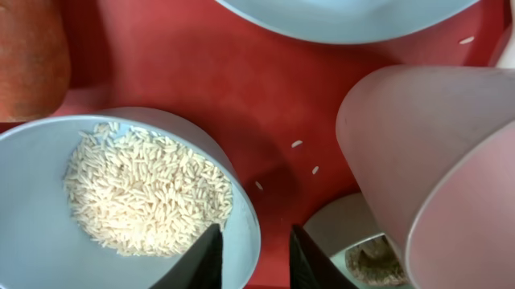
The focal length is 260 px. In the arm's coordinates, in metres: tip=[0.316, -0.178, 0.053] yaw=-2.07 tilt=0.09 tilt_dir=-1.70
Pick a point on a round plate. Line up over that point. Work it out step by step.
Round plate: pixel (324, 21)
Going straight down, the gripper lands at: (247, 161)
Error right in the picture: about 0.034 m
Error up in the picture: about 0.073 m
Picture right, in the arm's axes = (cos(yaw), sin(yaw)) = (cos(-2.07), sin(-2.07)) = (-0.479, -0.878)
Picture up, in the arm's axes = (-sin(yaw), cos(yaw)) = (0.878, -0.479)
Move = error right * picture right + error up * picture up = 0.034 * (-0.479, -0.878) + 0.073 * (0.878, -0.479) = (0.048, -0.065) m
Target = tip + move = (0.316, -0.178) + (0.048, -0.065) = (0.364, -0.243) m
Length of the move = sqrt(0.048^2 + (-0.065)^2) = 0.081 m
Lined up before moving (within 0.02 m)? 0.081 >= 0.02, so no
